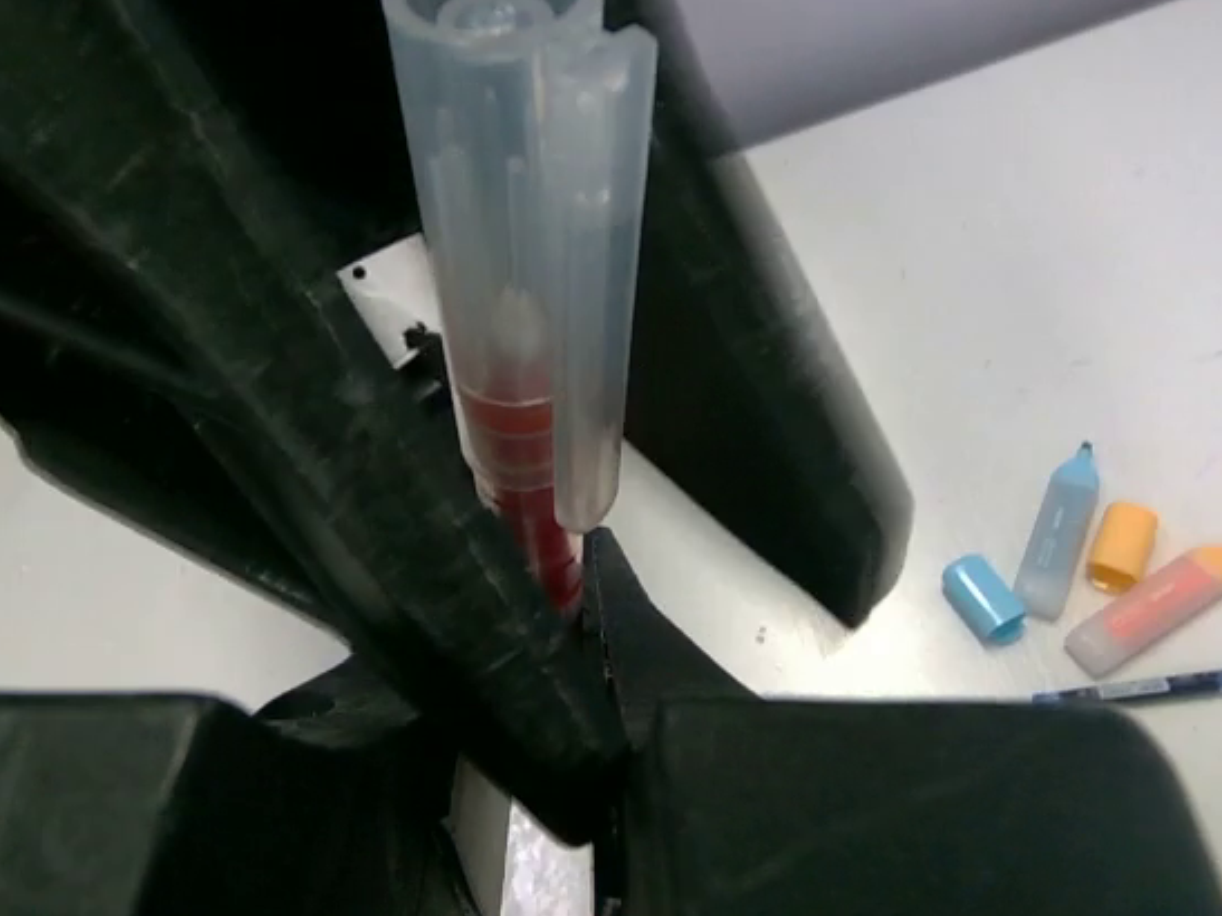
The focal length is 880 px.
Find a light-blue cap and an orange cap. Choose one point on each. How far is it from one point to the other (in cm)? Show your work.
Light-blue cap: at (981, 597), depth ≈ 43.4 cm
Orange cap: at (1122, 548), depth ≈ 42.8 cm
Difference in the image plane ≈ 7.2 cm
Depth difference = 43.4 - 42.8 = 0.6 cm
Total distance = √(difference in the image plane² + depth difference²) = √(7.2² + 0.6²) = 7.2 cm
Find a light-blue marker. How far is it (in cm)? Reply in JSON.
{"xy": [1062, 526], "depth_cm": 44.7}
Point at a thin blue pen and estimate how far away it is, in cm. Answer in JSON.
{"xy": [1171, 687], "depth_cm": 39.8}
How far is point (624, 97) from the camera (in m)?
0.07
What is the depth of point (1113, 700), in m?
0.41
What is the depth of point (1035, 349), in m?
0.52
